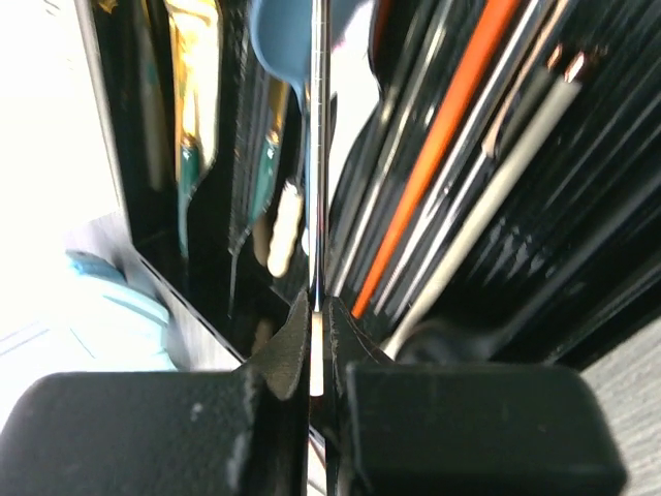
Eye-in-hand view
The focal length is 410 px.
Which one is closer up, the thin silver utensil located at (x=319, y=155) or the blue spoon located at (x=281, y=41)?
The thin silver utensil
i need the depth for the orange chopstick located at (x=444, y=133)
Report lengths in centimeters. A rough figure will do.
14 centimeters
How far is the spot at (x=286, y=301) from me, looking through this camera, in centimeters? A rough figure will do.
25 centimeters
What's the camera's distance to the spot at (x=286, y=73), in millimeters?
142 millimeters
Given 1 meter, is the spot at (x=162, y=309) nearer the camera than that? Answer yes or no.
Yes
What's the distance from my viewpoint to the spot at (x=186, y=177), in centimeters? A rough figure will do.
22 centimeters
